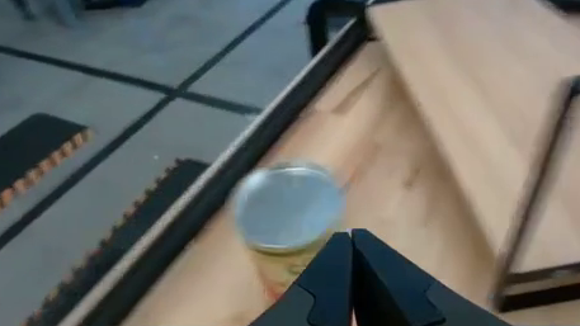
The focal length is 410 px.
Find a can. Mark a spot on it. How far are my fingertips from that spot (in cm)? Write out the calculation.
Where the fingertips would meet: pixel (348, 248), depth ~ 11.0 cm
Can: pixel (290, 198), depth ~ 25.0 cm
Ahead = object depth - fingertip depth = 25.0 - 11.0 = 14.0 cm
Right of the fingertips ~ -2.2 cm
Down from the fingertips ~ -0.6 cm
Straight-line distance = sqrt(ahead**2 + right**2 + down**2) = sqrt(14.0**2 + (-2.2)**2 + (-0.6)**2) = 14.2 cm
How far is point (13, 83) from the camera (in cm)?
239.3
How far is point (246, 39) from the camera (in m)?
2.335
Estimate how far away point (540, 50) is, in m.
0.411
